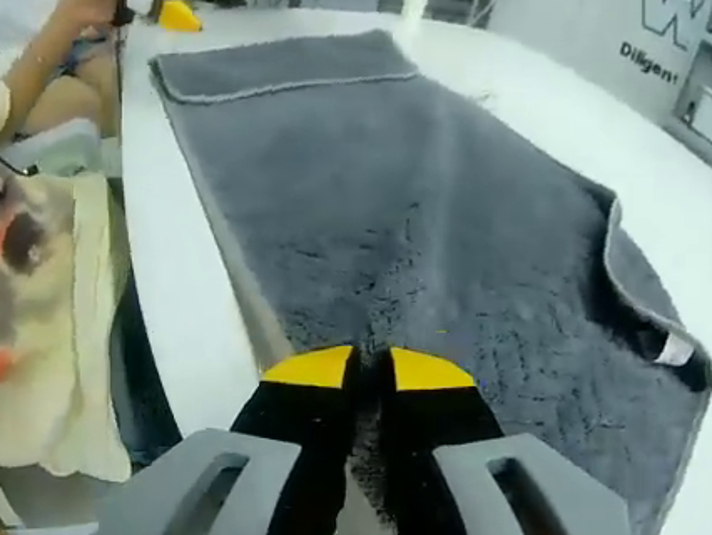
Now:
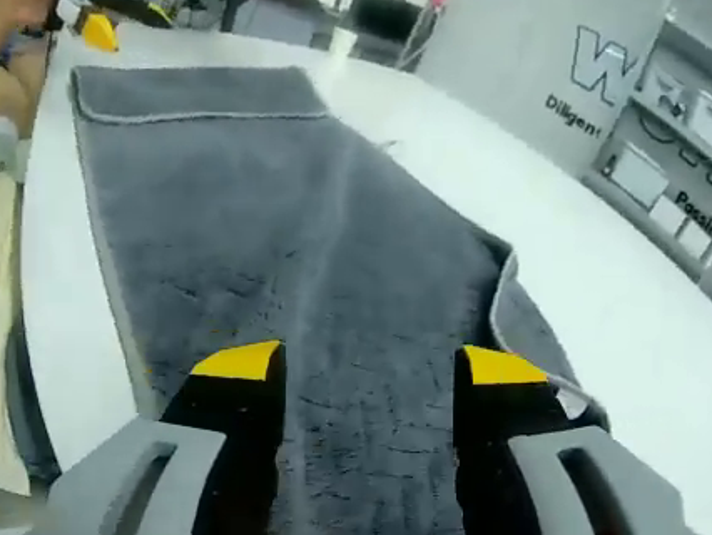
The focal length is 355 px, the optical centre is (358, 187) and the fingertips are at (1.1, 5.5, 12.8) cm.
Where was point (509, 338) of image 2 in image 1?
[623, 282]
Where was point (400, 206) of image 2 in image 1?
[502, 157]
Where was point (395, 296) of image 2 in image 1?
[511, 244]
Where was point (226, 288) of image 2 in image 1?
[353, 244]
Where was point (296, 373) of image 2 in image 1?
[431, 324]
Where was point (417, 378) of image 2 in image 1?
[541, 324]
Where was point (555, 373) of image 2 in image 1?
[663, 316]
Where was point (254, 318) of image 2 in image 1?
[395, 266]
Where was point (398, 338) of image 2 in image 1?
[519, 285]
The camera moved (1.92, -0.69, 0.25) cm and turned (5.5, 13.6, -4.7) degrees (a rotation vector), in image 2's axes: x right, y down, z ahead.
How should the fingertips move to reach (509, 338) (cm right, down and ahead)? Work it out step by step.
In image 1: (623, 282)
Lens distortion: too large to triangulate
Depth by eye ≈ 22.2 cm
Right of the camera ≈ 10.9 cm
Down from the camera ≈ 10.8 cm
Offset = (right, down, depth) − fingertips = (10.9, 10.8, 22.2) − (1.1, 5.5, 12.8) = (9.8, 5.3, 9.4) cm
Between the fingers? no
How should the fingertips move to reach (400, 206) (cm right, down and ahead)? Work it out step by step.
In image 1: (502, 157)
Lens distortion: too large to triangulate
Depth by eye ≈ 33.3 cm
Right of the camera = (x − centre x) × depth / focal length = (400 − 358) × 33.3 / 355 = 3.9 cm
Down from the camera = (y − centre y) × depth / focal length = (206 − 187) × 33.3 / 355 = 1.8 cm
Offset = (right, down, depth) − fingertips = (3.9, 1.8, 33.3) − (1.1, 5.5, 12.8) = (2.8, -3.7, 20.5) cm
Between the fingers? no
